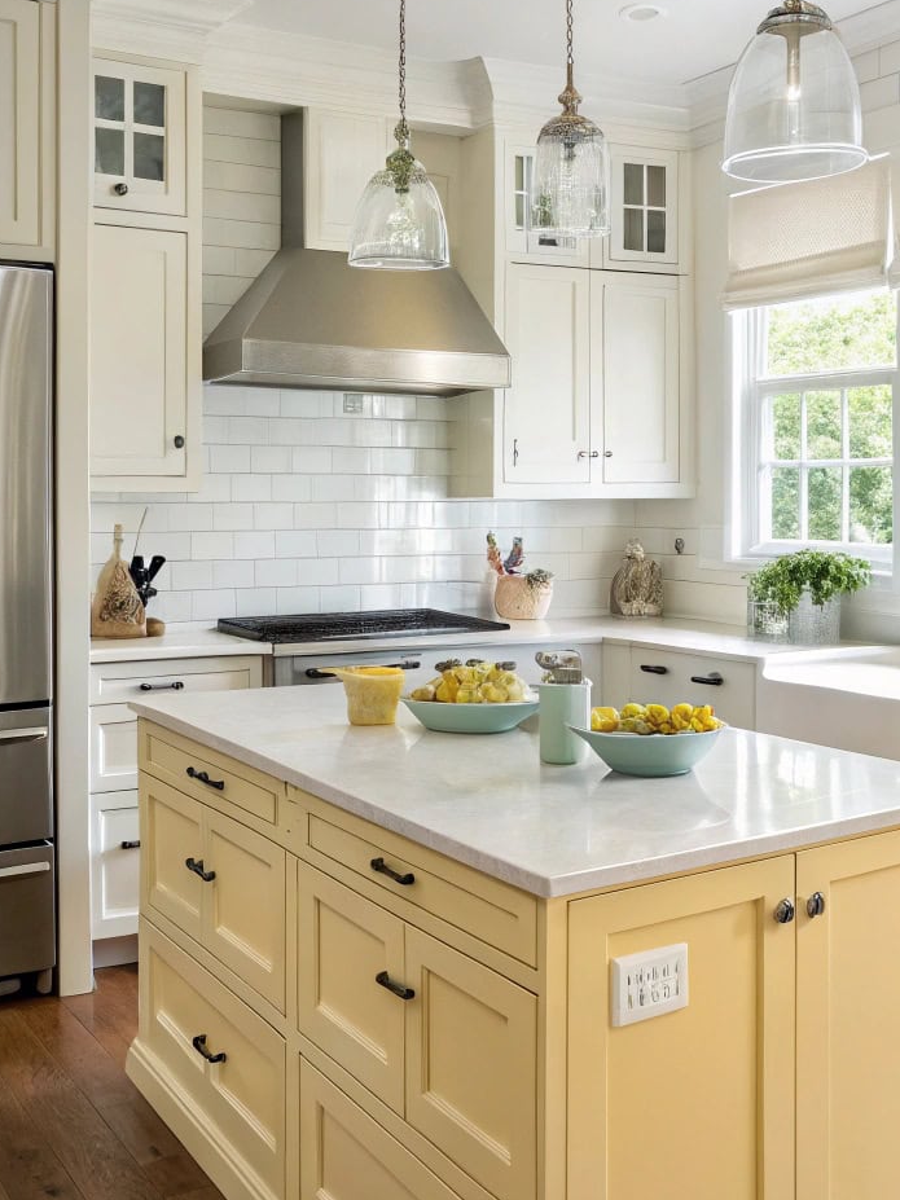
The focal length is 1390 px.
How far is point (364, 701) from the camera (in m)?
2.761
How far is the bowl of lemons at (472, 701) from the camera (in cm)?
268.4
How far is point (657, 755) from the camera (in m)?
2.265
